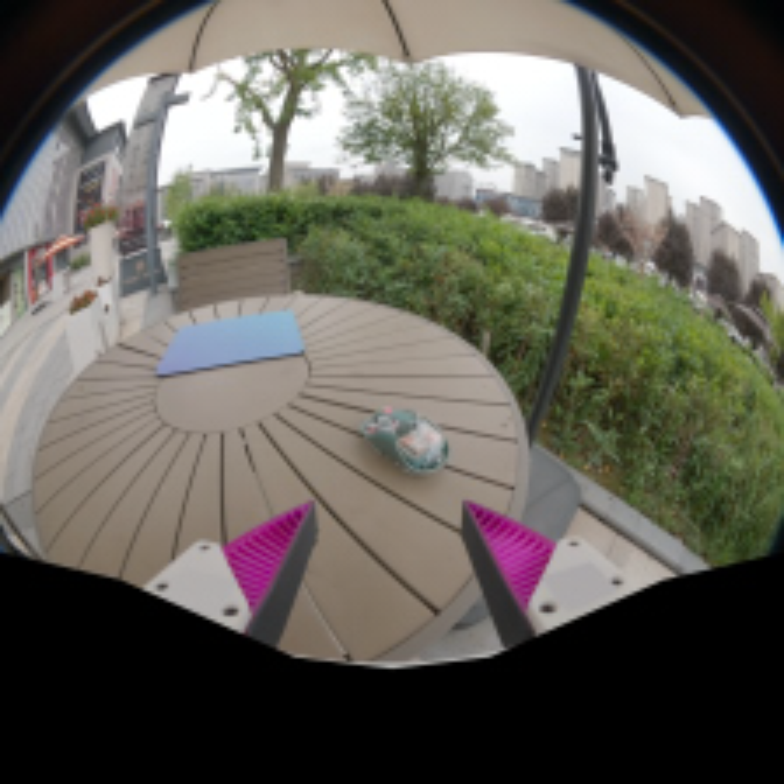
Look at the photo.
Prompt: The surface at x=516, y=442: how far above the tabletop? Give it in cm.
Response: 0.0

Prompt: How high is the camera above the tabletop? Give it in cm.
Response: 22.5

